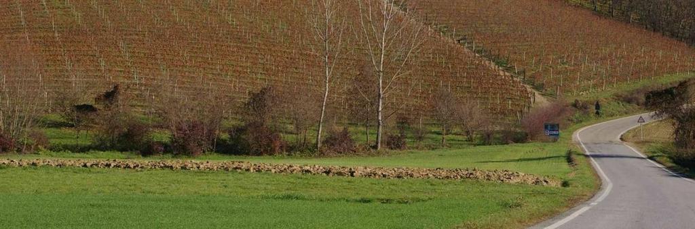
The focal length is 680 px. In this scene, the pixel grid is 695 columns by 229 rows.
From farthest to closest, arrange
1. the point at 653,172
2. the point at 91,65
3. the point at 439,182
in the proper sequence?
the point at 91,65, the point at 653,172, the point at 439,182

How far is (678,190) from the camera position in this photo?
926 inches

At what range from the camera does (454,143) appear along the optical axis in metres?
60.4

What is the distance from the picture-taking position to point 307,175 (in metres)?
28.0

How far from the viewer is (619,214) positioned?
1641cm

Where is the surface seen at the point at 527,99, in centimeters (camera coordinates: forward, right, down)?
(7825, 2087, -169)

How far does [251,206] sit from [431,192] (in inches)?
287

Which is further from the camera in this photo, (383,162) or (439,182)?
(383,162)

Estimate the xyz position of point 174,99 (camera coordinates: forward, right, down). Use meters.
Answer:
(52.88, -13.52, -1.20)

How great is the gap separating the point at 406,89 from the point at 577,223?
207 feet

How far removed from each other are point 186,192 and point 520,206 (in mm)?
10582

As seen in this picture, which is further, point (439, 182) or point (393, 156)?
point (393, 156)

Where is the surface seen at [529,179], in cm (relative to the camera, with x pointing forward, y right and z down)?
(2698, 728, 259)

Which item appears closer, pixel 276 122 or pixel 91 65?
pixel 276 122

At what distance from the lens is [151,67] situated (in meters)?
76.6

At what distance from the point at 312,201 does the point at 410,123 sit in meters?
47.0

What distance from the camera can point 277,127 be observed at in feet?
186

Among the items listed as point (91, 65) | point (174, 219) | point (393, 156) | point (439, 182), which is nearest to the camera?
point (174, 219)

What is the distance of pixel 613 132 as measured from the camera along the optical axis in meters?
68.3

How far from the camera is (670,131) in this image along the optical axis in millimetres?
72688

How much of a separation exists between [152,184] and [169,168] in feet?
23.6

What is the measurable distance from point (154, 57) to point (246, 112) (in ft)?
98.2

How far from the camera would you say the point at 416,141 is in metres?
59.0
